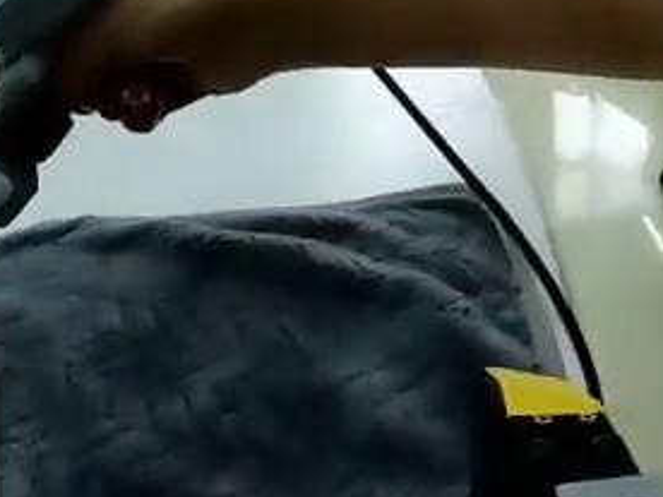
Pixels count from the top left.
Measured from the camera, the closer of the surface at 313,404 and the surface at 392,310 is the surface at 313,404.
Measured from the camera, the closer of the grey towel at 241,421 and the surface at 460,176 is the grey towel at 241,421.
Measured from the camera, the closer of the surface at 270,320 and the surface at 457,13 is the surface at 457,13.
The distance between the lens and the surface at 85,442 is 15 cm.
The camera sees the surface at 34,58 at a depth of 14 cm.
